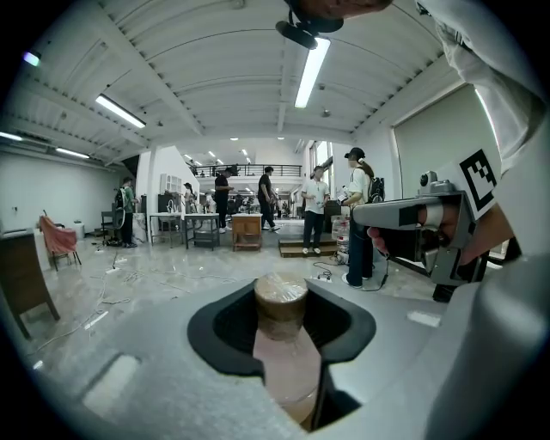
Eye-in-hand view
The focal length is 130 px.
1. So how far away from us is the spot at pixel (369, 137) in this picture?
I'd estimate 2.244 meters.
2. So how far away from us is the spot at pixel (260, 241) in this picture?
I'd estimate 2.763 meters.
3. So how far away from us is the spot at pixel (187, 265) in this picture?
I'd estimate 1.757 meters.
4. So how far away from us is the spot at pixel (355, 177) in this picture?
I'd estimate 1.238 meters.
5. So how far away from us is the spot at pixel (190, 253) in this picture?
I'd estimate 2.301 meters.
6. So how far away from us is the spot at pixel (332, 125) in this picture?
I'd estimate 2.553 meters.
